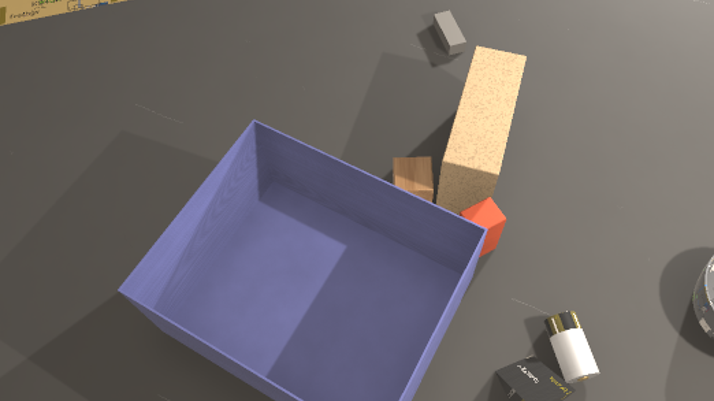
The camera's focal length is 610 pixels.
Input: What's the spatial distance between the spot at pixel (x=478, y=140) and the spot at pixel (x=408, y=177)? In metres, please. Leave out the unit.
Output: 0.093
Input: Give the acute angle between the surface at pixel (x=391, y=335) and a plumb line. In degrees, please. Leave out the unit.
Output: 90
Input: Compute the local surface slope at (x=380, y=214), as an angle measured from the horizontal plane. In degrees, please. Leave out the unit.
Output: 90
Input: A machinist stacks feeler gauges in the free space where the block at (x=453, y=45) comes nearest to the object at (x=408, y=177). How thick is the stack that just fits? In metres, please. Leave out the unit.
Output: 0.191
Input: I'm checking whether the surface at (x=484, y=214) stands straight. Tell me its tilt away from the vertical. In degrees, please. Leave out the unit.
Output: 90
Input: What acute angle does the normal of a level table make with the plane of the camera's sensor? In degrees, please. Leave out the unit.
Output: 62
